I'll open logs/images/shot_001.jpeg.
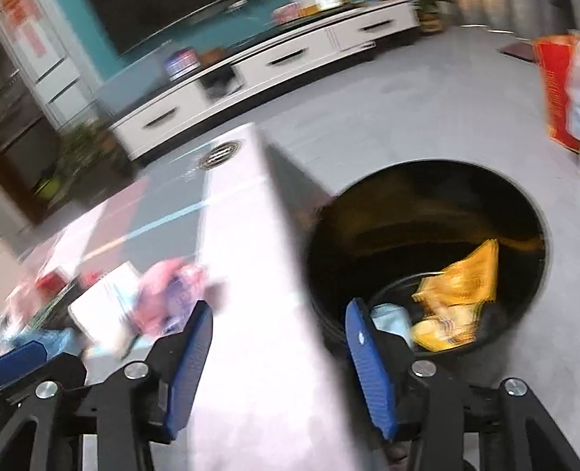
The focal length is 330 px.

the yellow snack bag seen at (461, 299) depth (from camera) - 12.3 in
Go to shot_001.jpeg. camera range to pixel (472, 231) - 13.0 in
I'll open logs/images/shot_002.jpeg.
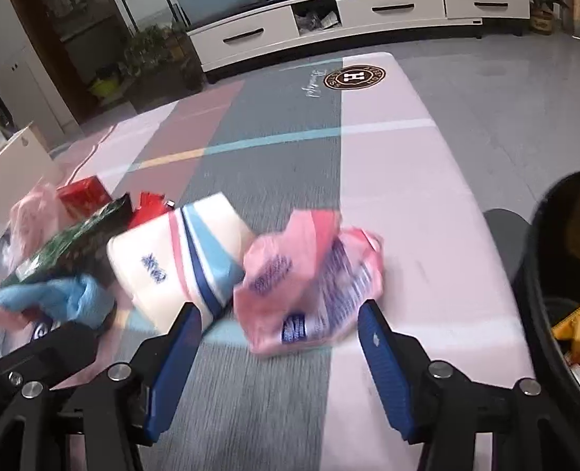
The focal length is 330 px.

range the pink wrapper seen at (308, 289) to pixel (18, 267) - 9.8 in
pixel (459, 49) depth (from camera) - 51.6 in
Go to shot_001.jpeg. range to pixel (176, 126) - 70.5 in
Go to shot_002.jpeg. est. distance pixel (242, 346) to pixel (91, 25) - 151.4 in
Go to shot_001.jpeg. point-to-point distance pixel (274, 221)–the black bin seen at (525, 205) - 10.1 in
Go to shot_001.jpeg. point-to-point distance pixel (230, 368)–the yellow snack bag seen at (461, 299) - 9.7 in
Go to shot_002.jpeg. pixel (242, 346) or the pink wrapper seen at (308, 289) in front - the pink wrapper seen at (308, 289)
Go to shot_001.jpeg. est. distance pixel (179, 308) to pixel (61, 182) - 136.5 in
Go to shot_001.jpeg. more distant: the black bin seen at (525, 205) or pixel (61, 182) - pixel (61, 182)
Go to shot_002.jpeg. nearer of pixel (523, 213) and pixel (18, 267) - pixel (18, 267)
